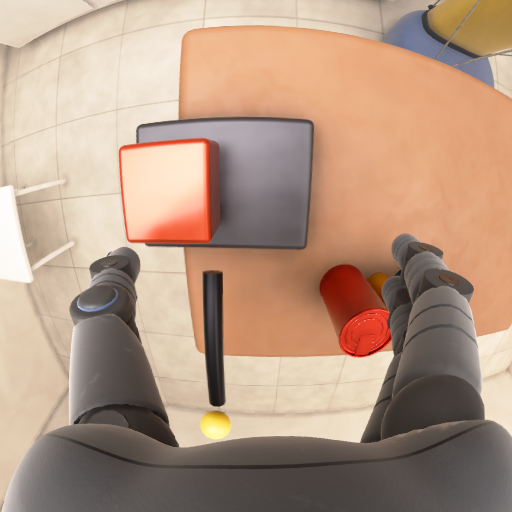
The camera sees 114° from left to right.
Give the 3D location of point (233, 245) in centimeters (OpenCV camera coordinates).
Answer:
(-2.1, -1.0, 23.4)

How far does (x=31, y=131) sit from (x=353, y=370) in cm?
229.7

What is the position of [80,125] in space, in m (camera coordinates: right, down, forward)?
(-0.810, -0.603, 0.882)

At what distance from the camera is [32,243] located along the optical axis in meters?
1.084

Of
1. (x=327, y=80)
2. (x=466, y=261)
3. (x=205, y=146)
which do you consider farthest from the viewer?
(x=466, y=261)

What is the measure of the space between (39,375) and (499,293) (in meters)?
2.297

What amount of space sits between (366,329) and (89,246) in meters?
1.311

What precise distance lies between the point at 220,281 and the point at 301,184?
0.106 m

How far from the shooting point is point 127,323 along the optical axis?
0.091m

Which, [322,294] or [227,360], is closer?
[322,294]

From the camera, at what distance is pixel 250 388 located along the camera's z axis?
1.446 meters

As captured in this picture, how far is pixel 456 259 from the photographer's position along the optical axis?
0.264 metres

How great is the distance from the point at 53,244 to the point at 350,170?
58.91 inches

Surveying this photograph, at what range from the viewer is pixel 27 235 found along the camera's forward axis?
1.090m

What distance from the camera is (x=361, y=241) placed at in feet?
0.849

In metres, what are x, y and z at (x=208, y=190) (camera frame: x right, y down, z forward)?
(-0.032, -0.044, 0.168)

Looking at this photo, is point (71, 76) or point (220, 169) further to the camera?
point (71, 76)

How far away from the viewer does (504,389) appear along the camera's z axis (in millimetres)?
1328

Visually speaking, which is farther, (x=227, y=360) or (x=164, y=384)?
(x=164, y=384)

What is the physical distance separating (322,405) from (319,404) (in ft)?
0.095

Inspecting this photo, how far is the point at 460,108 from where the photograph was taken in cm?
19.3

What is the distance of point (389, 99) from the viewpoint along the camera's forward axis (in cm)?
20.0

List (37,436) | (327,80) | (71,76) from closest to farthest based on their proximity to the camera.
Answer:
(327,80) → (71,76) → (37,436)
